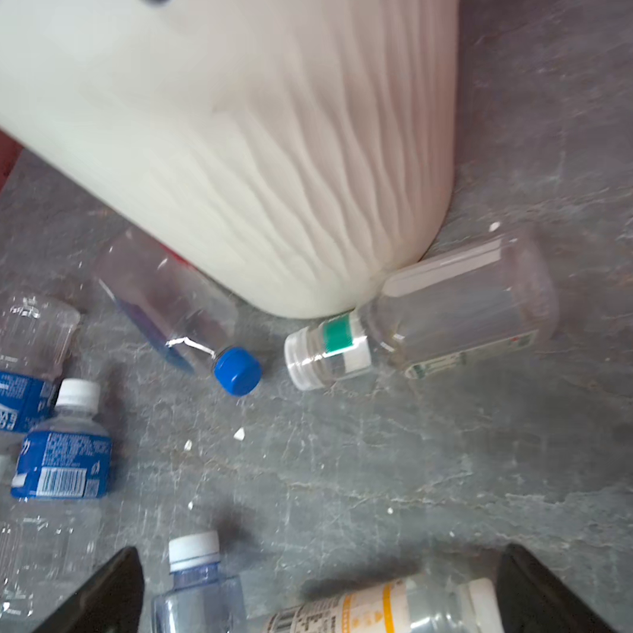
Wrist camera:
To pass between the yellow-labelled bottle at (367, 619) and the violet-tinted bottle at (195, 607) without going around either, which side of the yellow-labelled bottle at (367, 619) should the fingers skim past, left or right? Left.
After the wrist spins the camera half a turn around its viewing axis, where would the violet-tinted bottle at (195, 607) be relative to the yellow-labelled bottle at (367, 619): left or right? Right.
